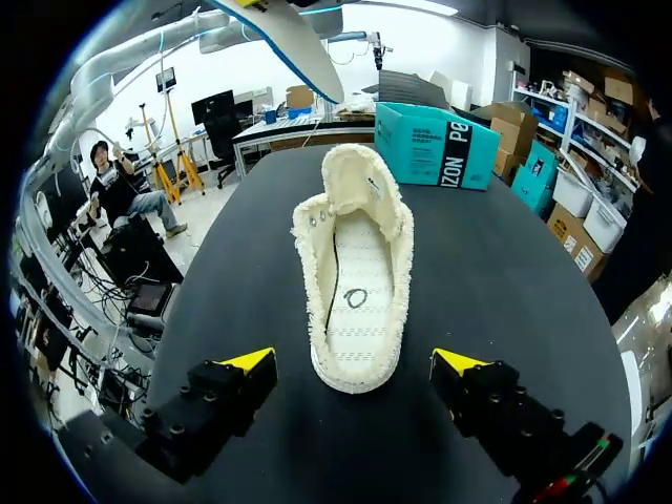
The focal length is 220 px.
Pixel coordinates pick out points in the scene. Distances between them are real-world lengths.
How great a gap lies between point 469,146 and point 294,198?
0.367 m

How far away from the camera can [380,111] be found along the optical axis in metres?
0.490

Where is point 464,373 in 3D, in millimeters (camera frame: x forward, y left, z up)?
(72, -46, -42)

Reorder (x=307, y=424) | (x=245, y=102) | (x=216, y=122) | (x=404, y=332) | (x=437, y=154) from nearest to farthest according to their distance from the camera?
(x=307, y=424) → (x=404, y=332) → (x=437, y=154) → (x=216, y=122) → (x=245, y=102)

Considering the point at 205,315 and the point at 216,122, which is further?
the point at 216,122

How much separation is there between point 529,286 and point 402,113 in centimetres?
61.7

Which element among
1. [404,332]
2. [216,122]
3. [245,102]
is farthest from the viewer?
[245,102]

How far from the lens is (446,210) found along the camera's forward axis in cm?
35.7

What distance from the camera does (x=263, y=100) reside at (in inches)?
91.97

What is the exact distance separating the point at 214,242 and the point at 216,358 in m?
0.202

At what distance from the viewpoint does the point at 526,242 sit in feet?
0.996

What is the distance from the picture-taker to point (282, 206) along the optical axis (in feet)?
1.215

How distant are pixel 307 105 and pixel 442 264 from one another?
1828 millimetres

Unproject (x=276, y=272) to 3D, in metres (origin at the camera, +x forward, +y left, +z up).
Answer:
(0.261, 0.091, -0.006)

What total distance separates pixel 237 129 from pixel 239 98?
75.7 cm

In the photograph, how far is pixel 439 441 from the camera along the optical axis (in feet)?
0.428

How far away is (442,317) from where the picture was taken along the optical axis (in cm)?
21.5

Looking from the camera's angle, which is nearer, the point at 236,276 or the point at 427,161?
the point at 236,276

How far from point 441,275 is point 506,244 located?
0.160 m

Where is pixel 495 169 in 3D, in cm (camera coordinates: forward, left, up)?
(154.2, -131.0, 88.8)

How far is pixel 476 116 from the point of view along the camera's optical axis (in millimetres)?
1795

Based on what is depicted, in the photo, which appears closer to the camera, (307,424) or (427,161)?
(307,424)

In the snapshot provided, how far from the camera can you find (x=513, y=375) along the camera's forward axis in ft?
0.199
